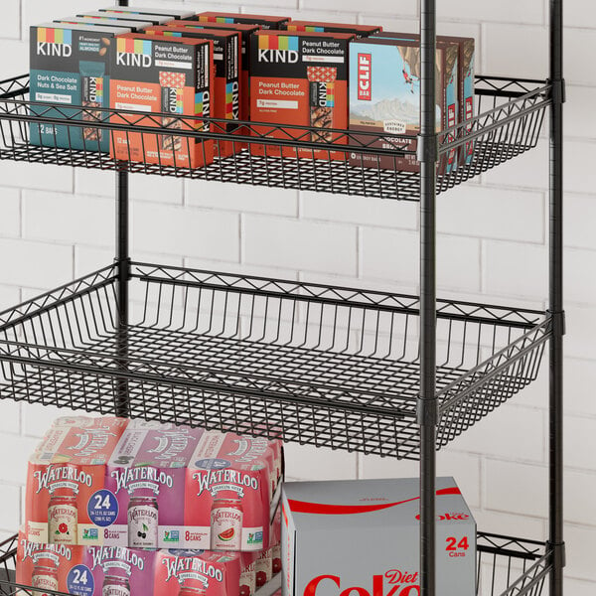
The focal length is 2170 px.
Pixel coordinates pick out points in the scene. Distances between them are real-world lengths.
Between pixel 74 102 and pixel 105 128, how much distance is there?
0.21m

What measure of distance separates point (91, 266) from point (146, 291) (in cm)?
32

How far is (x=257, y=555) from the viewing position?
4040 mm

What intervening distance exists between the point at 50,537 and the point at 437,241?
1.00 metres

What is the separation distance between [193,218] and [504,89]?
87 centimetres

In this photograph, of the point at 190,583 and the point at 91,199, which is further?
the point at 91,199

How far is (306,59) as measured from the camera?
12.1 ft

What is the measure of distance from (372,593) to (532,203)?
943 mm

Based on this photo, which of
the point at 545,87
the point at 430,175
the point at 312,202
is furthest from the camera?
the point at 312,202

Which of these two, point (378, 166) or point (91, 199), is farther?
point (91, 199)

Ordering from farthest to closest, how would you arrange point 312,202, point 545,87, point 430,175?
1. point 312,202
2. point 545,87
3. point 430,175

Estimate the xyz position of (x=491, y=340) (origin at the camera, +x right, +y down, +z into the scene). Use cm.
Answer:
(39, 9, 437)

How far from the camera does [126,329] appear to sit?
4.64 meters

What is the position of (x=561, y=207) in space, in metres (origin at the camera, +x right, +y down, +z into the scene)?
(0.48, -0.16, 3.91)

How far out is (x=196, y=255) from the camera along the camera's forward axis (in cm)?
478

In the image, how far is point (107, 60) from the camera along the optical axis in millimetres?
3758

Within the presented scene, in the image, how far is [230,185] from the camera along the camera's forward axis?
465 cm

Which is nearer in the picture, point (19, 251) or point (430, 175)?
point (430, 175)

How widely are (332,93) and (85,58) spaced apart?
448mm

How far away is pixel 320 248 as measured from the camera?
15.0 ft

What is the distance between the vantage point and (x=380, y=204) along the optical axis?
4.46m

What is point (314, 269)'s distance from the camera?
15.1 ft

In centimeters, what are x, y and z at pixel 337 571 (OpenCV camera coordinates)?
(7, 46, 368)
